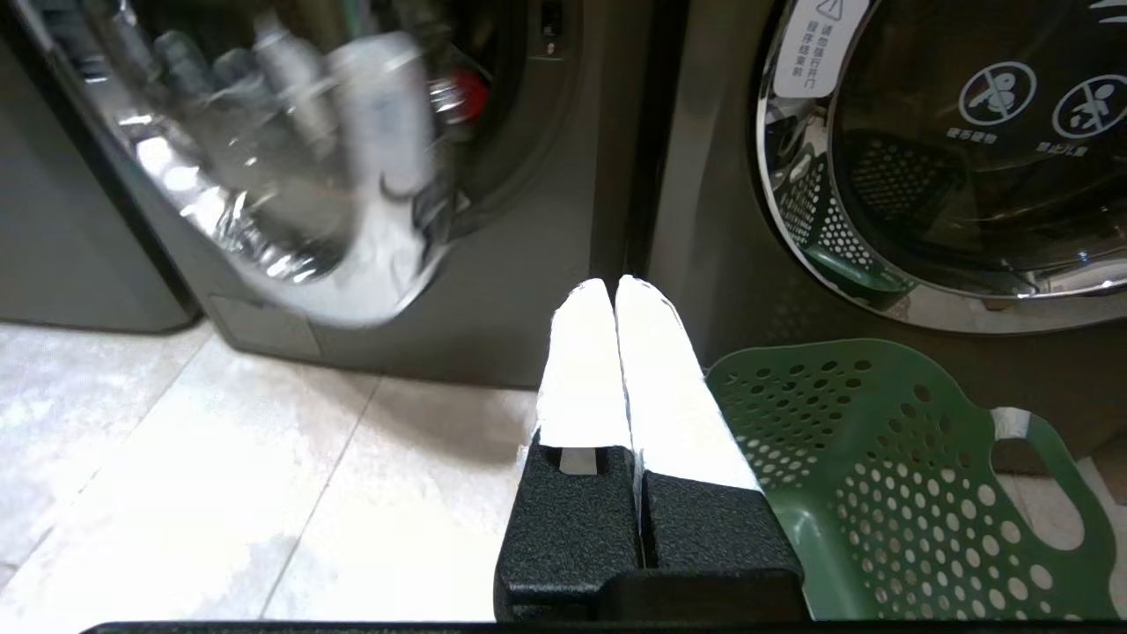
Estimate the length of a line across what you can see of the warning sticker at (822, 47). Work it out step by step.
Actual size ≈ 5.2 cm
Edge pixels: (785, 35), (845, 55)
Size in pixels = √((845 - 785)² + (55 - 35)²) = 63 px
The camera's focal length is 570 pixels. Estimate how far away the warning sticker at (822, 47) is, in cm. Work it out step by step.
Distance = focal length × actual size / size in pixels = 570 × 5.2 / 63 = 47.0 cm
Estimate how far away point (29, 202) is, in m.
0.81
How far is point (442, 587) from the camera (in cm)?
74.1
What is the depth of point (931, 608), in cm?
61.1
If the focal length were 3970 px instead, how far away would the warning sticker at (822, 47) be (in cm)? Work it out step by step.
Distance = focal length × actual size / size in pixels = 3970 × 5.2 / 63 = 327.7 cm
